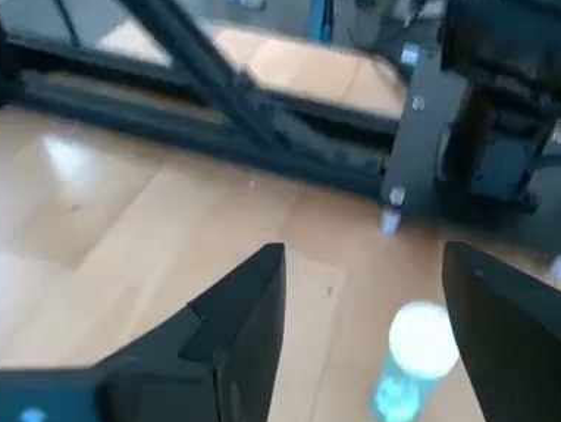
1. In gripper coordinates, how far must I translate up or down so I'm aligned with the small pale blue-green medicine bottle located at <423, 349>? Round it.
down: 6cm
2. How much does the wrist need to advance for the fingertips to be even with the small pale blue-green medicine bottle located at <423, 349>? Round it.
4cm
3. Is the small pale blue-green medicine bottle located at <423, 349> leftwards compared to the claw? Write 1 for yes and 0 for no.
0
